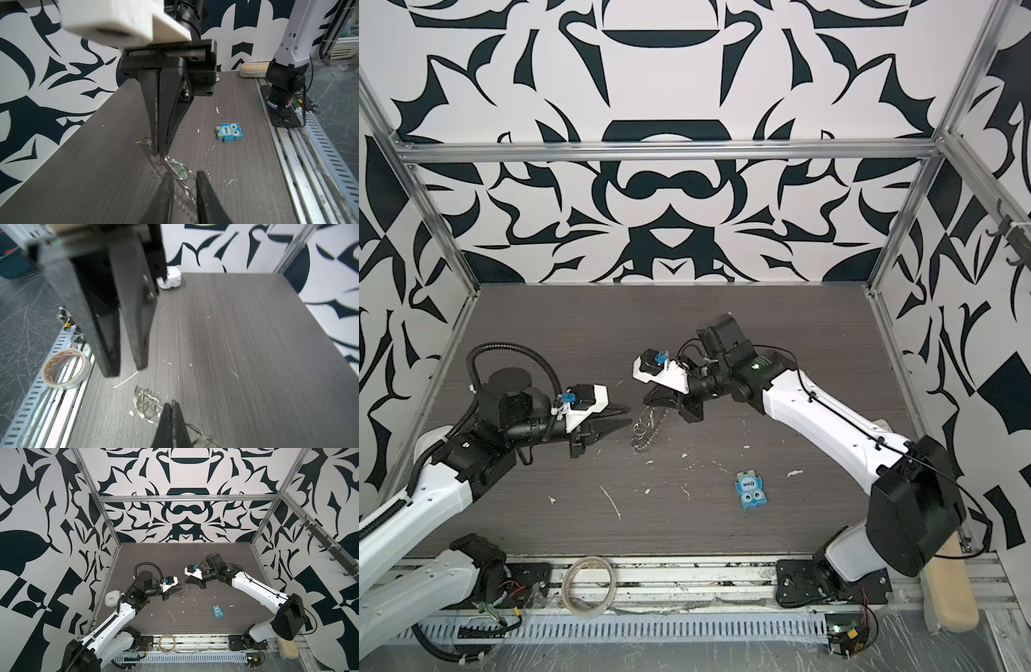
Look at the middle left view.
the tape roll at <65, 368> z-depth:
32.2cm
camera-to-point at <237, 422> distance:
27.4cm
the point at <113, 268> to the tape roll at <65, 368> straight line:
35.6cm
